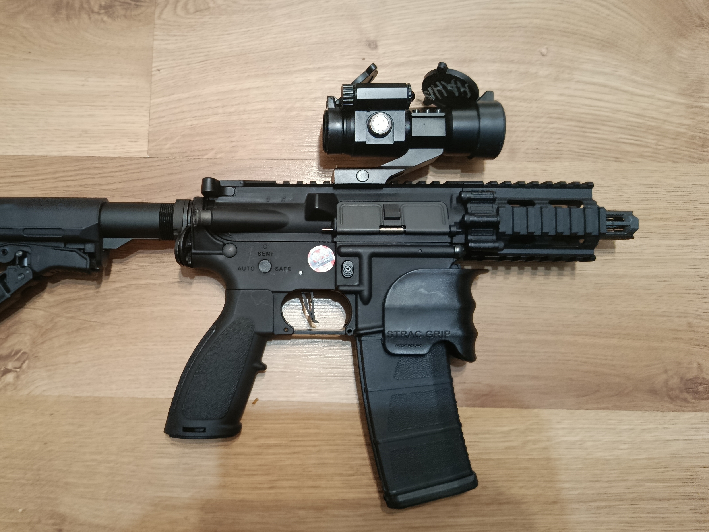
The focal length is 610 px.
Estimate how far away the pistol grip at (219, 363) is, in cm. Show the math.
Edges: (254, 290), (196, 438)
Physical size ≈ 11.7 cm
Size in the image = √((254 − 196)² + (438 − 290)²) = 159 px
Depth = focal length × physical size / size in the image = 610 × 11.7 / 159 = 44.9 cm
